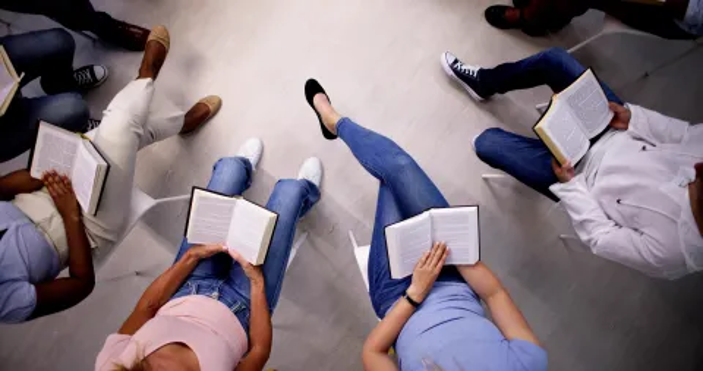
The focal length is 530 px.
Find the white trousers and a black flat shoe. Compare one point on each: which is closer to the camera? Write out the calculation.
White trousers: pixel (123, 150), depth ~ 161.1 cm
Black flat shoe: pixel (309, 96), depth ~ 202.9 cm
Compare the depths: 161.1 < 202.9
Closer: white trousers
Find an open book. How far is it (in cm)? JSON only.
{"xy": [574, 119], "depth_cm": 165.7}
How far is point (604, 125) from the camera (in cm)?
167.4
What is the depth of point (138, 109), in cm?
170.3
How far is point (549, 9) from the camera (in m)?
2.098
